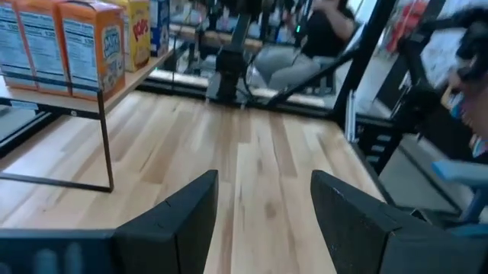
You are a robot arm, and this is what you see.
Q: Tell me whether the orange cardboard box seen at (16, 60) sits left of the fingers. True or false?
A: True
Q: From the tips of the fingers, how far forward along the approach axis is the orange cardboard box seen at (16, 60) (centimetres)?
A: 23.5 centimetres
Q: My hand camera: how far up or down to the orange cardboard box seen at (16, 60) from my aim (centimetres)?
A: Up: 4.3 centimetres
